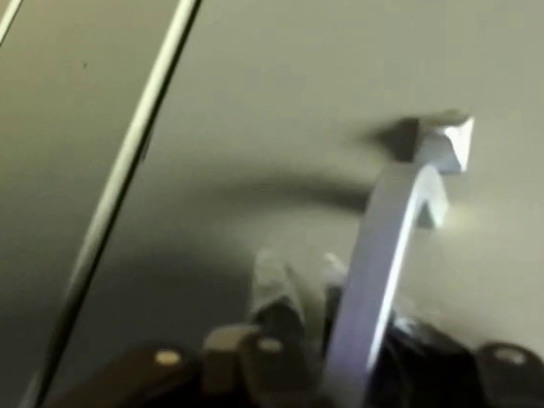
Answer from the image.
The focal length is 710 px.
What depth does the camera see the spot at (x=444, y=141) at? (in centimeters)
Answer: 19.0
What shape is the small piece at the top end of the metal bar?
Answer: It is roughly a cube, like a small block.
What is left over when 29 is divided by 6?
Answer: The remainder is 5.
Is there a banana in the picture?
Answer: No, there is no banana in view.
Roughly how far is point (x=33, y=213) from point (x=367, y=133) in the actual scene? (in centimeters)
Answer: 11.1
Any idea how far point (x=312, y=362) is from the spot at (x=444, y=141)? (in centimeters)
Answer: 8.7
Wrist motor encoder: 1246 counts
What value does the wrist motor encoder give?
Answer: The wrist motor encoder reads 1246 counts.
Tell me the distance from the viewpoint to point (x=312, y=362). (in centimeters)
Answer: 12.4
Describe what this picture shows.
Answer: A close view of a plain greyish panel with a silvery metal handle on it, a narrow gap with a lighter edge to the left, and dark gripper parts along the bottom.
